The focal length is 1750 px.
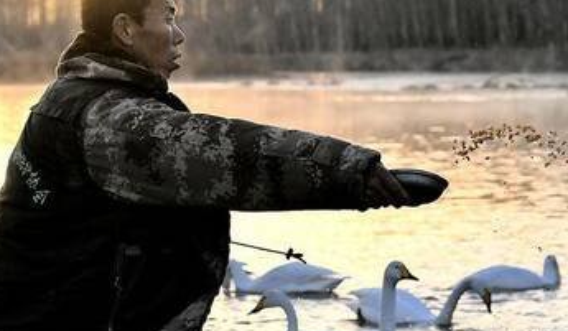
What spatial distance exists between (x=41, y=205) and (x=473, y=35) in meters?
68.0

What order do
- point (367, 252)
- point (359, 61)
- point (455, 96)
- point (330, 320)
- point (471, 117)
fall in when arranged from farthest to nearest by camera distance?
1. point (359, 61)
2. point (455, 96)
3. point (471, 117)
4. point (367, 252)
5. point (330, 320)

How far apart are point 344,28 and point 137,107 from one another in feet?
245

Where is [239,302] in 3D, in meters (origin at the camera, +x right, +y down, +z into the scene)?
(-0.33, 1.02, 13.09)

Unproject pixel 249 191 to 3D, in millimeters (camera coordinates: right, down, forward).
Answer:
(-64, 49, 3234)

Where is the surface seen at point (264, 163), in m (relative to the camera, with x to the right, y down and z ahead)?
(-0.04, 0.00, 3.20)

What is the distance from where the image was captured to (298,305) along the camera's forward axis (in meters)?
13.1

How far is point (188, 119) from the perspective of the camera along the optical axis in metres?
3.28

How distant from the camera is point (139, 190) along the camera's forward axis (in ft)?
10.9

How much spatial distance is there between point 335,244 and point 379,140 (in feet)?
39.4

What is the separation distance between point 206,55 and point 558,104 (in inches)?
1393

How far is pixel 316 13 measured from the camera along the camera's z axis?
79.9 metres

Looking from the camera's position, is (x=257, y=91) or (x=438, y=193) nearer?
(x=438, y=193)

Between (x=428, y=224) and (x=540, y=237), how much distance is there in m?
1.66

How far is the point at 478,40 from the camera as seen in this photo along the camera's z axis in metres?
70.5

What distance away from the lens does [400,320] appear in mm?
11611

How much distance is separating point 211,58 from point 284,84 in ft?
37.5

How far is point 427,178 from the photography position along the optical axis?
328 cm

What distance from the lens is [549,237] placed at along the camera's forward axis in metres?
16.0

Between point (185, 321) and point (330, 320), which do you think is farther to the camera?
point (330, 320)

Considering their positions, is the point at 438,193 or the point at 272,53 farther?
the point at 272,53

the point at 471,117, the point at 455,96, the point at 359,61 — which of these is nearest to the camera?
the point at 471,117

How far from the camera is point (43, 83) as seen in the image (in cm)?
6743
